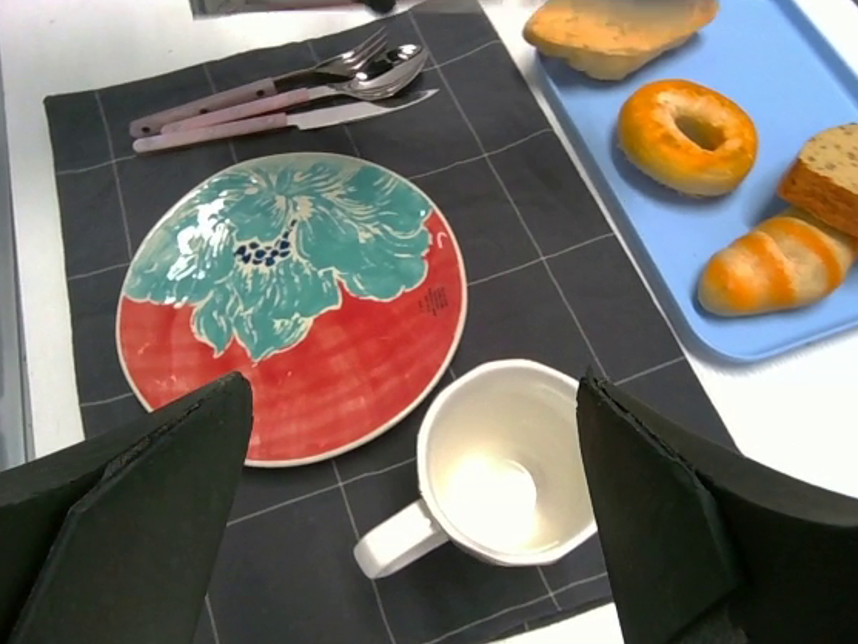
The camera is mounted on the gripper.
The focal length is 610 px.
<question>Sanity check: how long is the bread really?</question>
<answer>Around 10 cm long.</answer>
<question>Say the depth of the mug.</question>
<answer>That's 33 cm.</answer>
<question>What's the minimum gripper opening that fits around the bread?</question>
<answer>6 cm wide.</answer>
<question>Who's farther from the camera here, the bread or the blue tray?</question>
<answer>The blue tray is the farther one.</answer>
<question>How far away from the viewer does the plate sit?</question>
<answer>40 cm or so.</answer>
